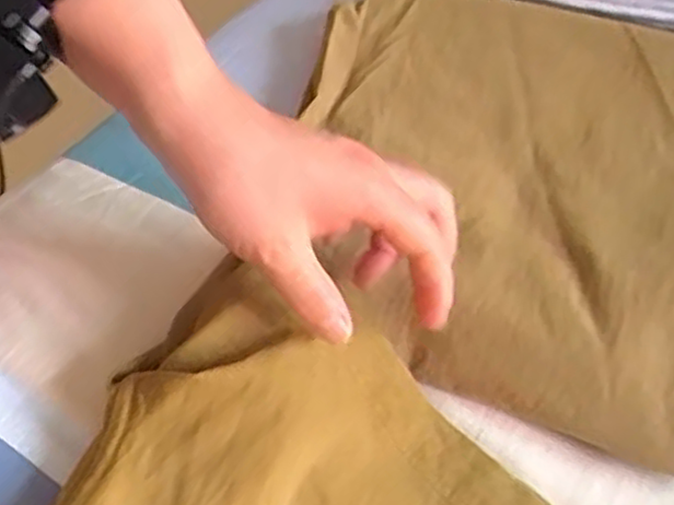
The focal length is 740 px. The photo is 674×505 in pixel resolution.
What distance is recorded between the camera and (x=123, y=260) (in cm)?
39.3

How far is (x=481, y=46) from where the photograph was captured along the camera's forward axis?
515 mm

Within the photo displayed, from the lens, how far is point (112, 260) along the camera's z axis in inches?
15.46

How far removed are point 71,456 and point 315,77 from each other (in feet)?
0.960

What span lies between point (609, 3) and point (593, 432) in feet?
1.010

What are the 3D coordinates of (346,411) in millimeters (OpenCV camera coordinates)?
(2, 69, 325)

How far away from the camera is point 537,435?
350 mm

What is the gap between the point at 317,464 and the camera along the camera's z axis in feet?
1.013

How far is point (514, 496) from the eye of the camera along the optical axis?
324 millimetres

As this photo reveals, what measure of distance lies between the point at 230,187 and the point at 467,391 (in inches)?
5.98

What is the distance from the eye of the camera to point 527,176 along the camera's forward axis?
1.473ft

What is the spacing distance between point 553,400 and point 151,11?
0.232m

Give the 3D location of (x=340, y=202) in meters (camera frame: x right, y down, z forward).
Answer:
(-0.001, -0.018, 0.288)

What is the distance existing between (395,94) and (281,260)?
0.238m

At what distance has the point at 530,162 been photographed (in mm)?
457

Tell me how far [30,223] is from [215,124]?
0.198 m

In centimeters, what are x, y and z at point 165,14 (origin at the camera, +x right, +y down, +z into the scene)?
(-6.7, -9.1, 28.5)

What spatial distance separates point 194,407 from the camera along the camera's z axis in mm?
289
